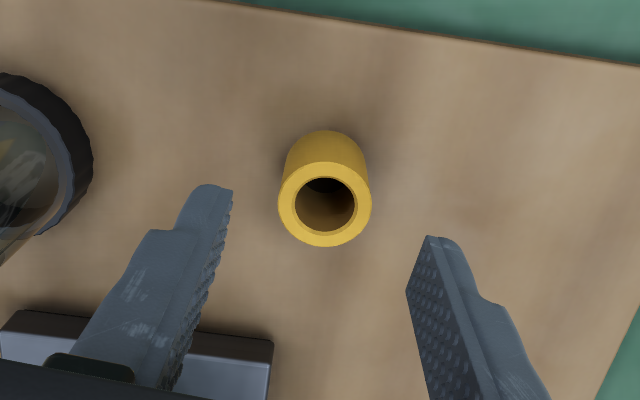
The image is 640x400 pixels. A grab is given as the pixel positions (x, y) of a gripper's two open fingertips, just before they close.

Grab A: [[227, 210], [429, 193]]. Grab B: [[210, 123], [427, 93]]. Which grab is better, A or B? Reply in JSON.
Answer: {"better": "A", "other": "slips"}

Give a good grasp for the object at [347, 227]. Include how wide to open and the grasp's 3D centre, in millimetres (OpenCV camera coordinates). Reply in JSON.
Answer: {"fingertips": [[252, 175], [397, 178]], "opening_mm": 52, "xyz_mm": [2, -8, 193]}

